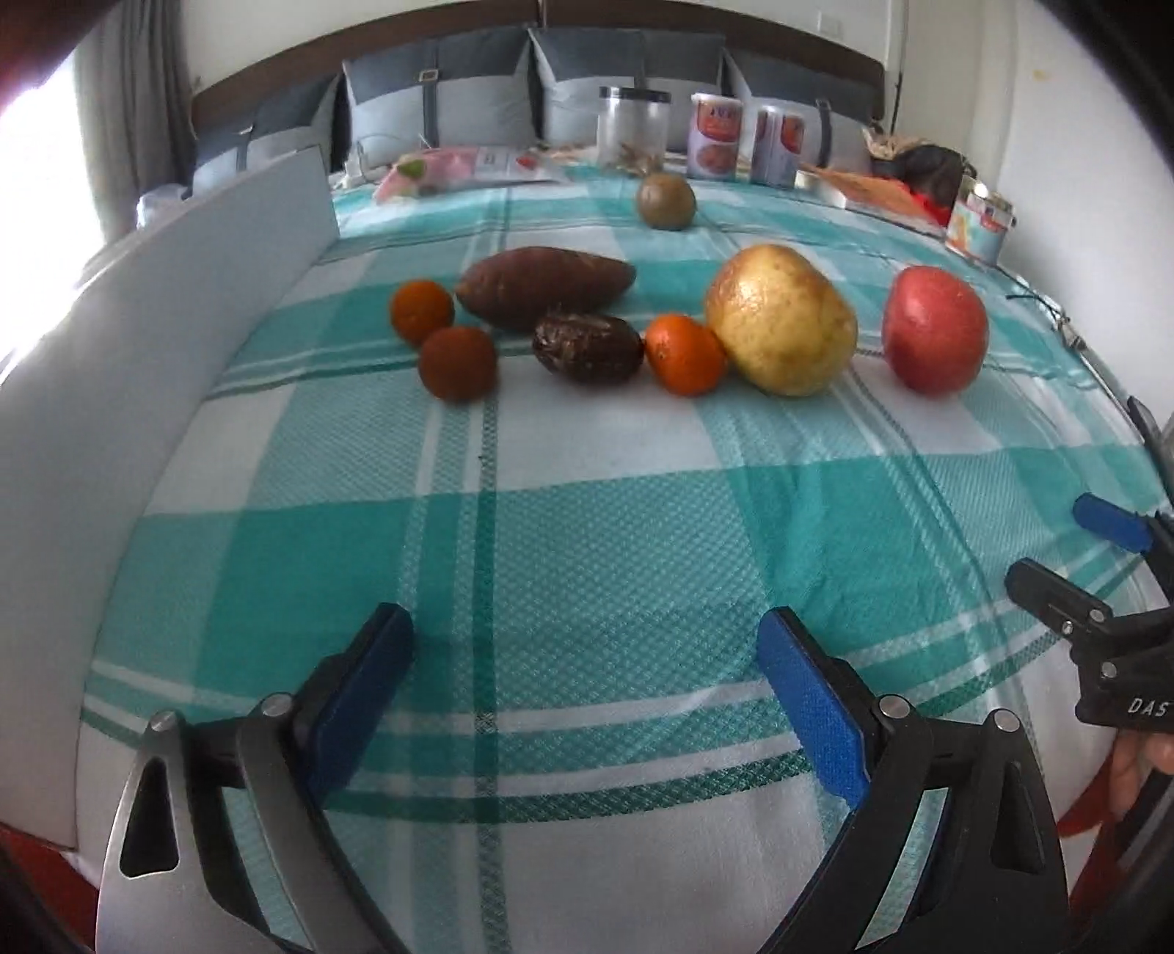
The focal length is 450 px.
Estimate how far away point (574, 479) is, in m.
0.15
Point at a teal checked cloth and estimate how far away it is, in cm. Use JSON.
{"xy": [585, 770], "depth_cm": 9.2}
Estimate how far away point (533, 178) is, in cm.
39.9
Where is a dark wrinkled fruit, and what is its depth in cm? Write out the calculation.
Position in the image: (593, 349)
Endpoints: (533, 348), (643, 348)
Apparent size = 643 - 533 = 110 px
Actual size: about 4.3 cm
Distance from the camera = focal length * actual size / apparent size = 450 * 4.3 / 110 = 17.6 cm
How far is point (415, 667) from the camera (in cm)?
10.8
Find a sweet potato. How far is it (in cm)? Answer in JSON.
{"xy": [511, 289], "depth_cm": 18.4}
